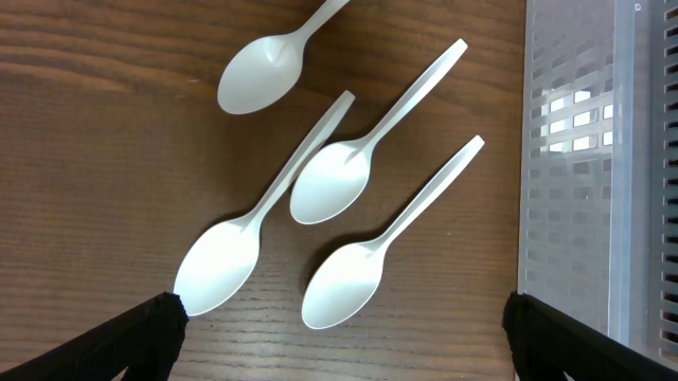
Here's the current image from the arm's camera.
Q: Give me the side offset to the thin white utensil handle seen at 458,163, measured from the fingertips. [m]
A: right by 0.080
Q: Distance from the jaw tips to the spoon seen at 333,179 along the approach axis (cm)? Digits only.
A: 12.3
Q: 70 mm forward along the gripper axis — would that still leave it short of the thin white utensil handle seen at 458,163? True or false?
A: true
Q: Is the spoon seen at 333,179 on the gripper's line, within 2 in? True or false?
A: true
